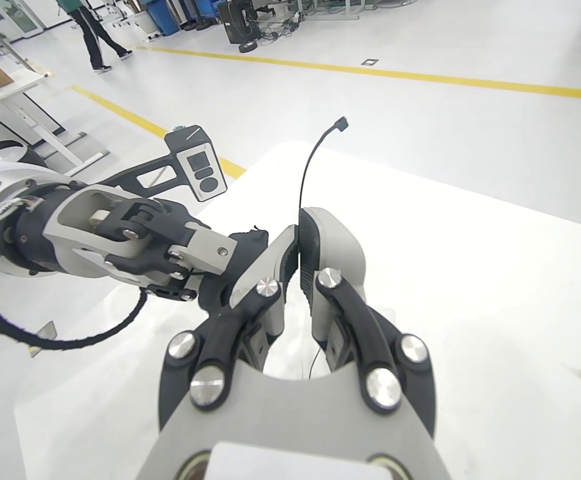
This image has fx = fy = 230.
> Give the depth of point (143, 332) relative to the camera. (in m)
0.34
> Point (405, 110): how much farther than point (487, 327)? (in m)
1.31
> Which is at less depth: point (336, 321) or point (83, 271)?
point (336, 321)
